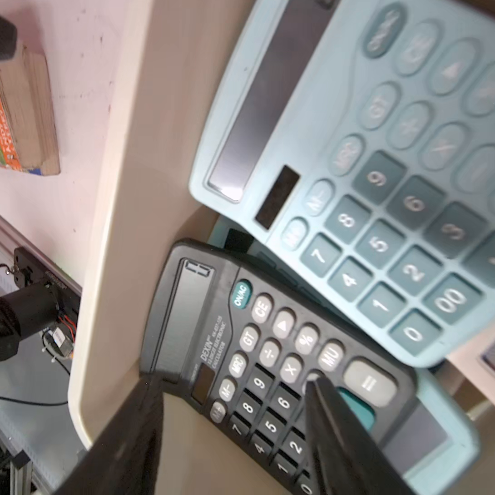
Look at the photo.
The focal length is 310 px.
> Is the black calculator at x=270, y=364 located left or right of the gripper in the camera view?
Right.
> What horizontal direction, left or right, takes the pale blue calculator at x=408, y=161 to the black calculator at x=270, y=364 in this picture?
Left.
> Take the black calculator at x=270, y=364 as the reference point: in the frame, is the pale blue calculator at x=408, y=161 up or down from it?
Up.
